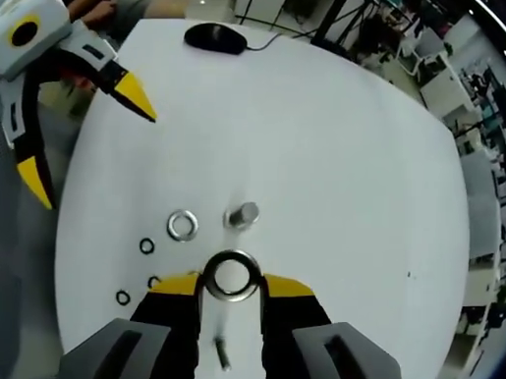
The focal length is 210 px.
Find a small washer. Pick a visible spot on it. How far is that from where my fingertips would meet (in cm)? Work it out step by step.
Where the fingertips would meet: pixel (229, 279), depth ~ 12.5 cm
Small washer: pixel (180, 214), depth ~ 23.1 cm
Ahead = object depth - fingertip depth = 23.1 - 12.5 = 10.6 cm
Right of the fingertips ~ -5.3 cm
Down from the fingertips ~ -2.8 cm
Straight-line distance = sqrt(ahead**2 + right**2 + down**2) = sqrt(10.6**2 + (-5.3)**2 + (-2.8)**2) = 12.2 cm
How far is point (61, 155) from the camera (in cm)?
22.7
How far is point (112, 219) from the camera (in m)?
0.219
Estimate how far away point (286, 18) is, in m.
1.356
